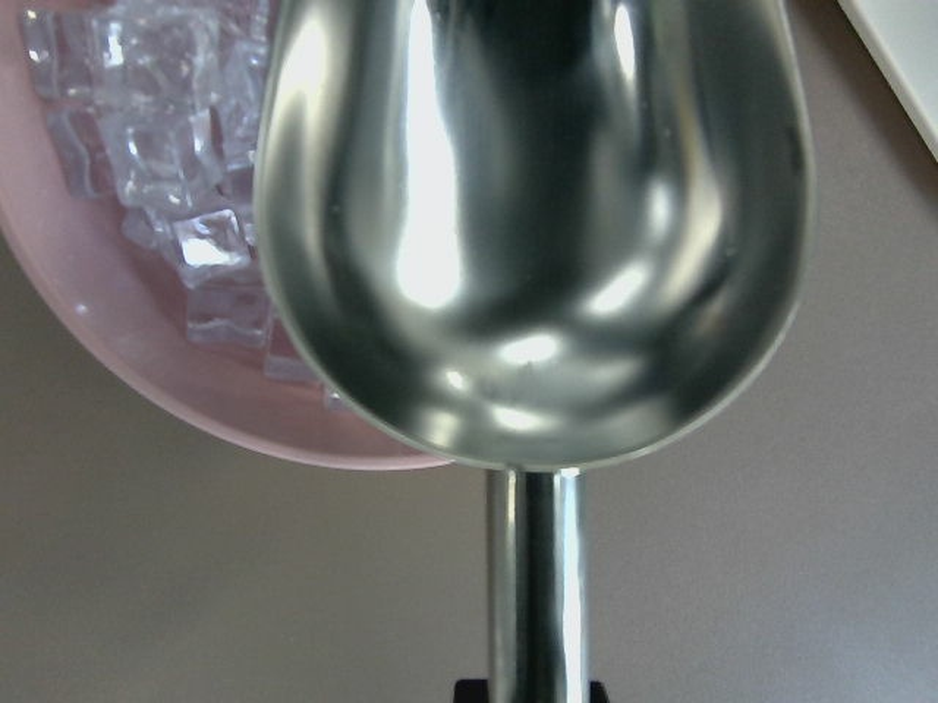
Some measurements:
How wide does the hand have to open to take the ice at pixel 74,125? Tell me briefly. Roughly 0.012 m.
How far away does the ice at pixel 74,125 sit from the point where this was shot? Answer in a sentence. The camera is 0.182 m from the ice at pixel 74,125.
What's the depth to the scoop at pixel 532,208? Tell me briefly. 0.125 m, roughly.
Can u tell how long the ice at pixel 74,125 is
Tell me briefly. Roughly 0.024 m at its longest.
